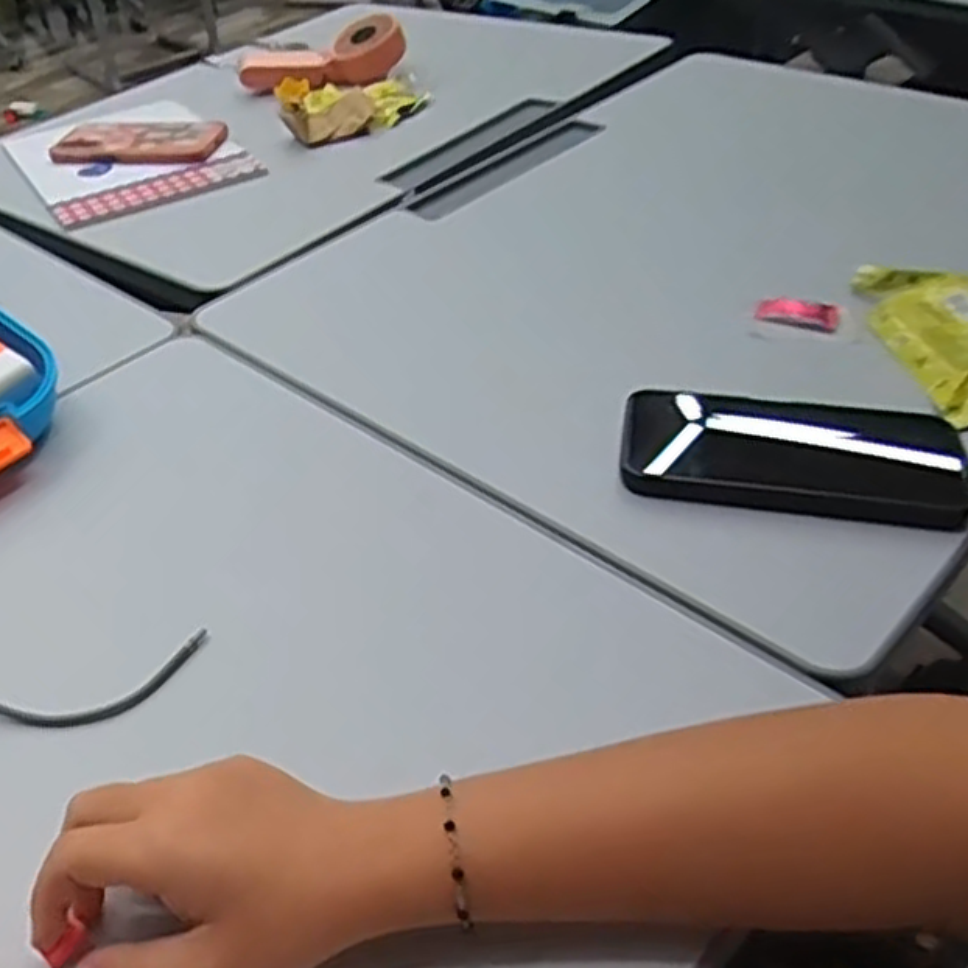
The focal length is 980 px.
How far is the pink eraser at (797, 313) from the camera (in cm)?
66.3
